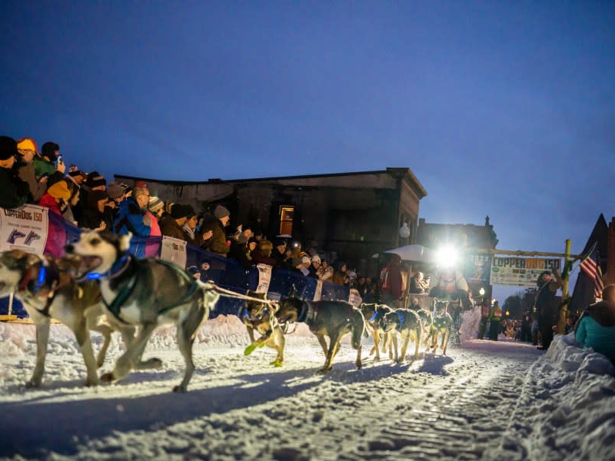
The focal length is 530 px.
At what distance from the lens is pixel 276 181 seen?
3359cm

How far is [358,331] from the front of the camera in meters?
8.70

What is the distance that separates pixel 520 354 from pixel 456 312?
7.75 feet

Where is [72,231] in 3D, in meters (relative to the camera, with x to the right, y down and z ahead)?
(-3.56, 0.02, 8.10)

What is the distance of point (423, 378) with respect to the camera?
8120mm

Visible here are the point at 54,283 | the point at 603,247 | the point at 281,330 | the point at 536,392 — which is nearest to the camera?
the point at 54,283

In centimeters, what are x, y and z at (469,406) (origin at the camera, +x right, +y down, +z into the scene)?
(172, 187, 564)

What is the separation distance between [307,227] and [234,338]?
2205 cm

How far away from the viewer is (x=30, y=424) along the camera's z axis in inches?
140

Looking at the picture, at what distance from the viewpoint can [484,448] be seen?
152 inches

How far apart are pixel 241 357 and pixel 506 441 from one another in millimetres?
5353

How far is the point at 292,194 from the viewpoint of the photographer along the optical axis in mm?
33294

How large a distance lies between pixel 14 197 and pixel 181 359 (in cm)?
315

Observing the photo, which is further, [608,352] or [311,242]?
[311,242]

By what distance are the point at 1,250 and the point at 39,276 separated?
118 inches

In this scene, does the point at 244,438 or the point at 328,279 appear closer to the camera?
the point at 244,438

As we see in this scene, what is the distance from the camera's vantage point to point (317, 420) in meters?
4.41

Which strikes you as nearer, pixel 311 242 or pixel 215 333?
pixel 215 333

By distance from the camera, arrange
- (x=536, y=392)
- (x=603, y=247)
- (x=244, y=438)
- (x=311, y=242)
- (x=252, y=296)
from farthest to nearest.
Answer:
(x=603, y=247), (x=311, y=242), (x=252, y=296), (x=536, y=392), (x=244, y=438)

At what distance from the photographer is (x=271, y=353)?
1031 cm

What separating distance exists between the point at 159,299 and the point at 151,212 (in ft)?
17.9

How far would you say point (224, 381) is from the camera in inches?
242

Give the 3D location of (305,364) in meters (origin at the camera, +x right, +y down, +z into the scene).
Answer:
(-0.03, 2.26, 8.96)
